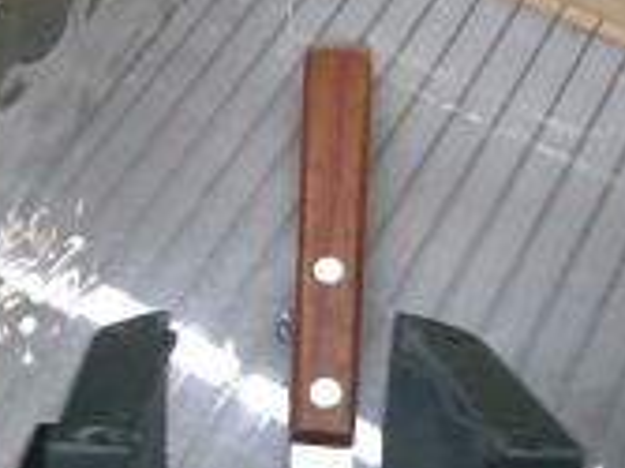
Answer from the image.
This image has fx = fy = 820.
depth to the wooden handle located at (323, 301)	17.6 centimeters
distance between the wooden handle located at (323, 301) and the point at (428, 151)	5.4 centimeters
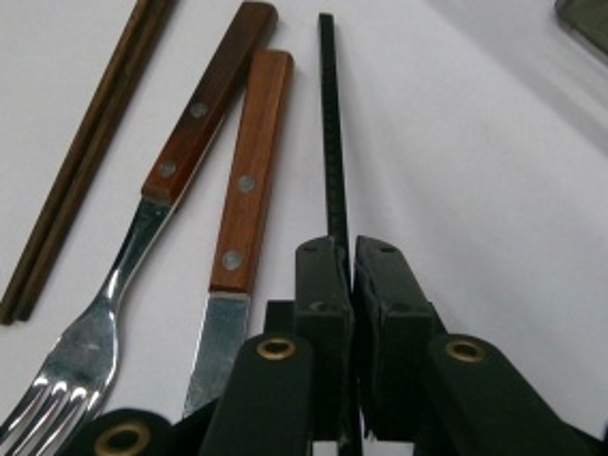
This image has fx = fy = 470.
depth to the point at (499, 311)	13.4 centimeters
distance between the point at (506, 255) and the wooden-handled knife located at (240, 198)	8.4 centimeters
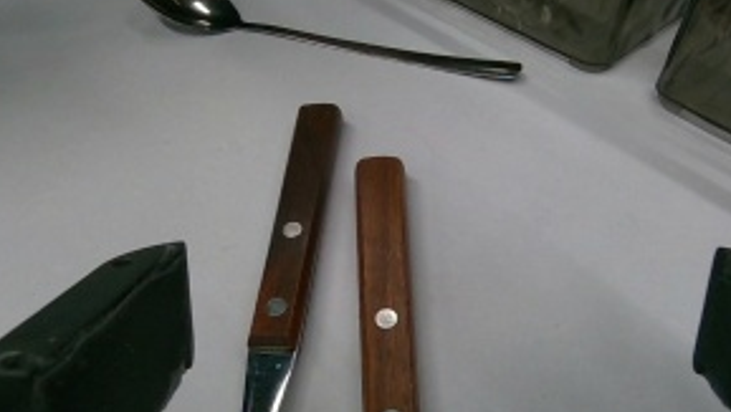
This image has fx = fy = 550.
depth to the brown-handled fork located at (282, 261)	15.8 centimeters
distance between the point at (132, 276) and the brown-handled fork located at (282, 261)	8.5 centimeters
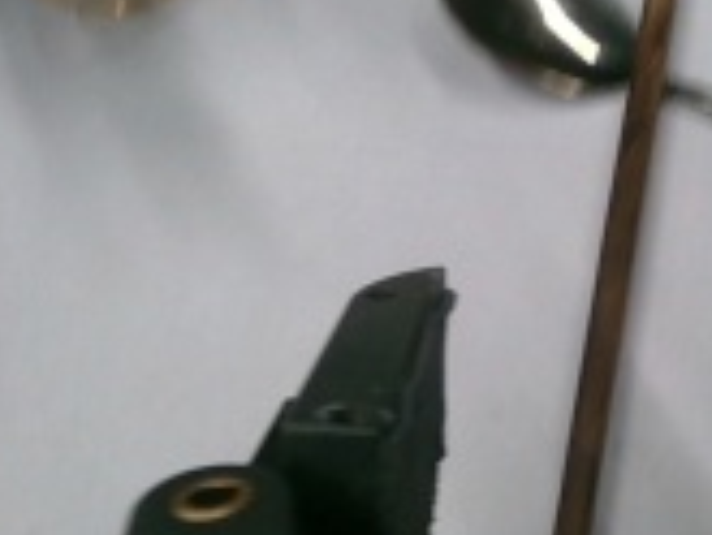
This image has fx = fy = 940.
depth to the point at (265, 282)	19.9 centimeters
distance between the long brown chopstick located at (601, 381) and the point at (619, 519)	2.4 centimeters
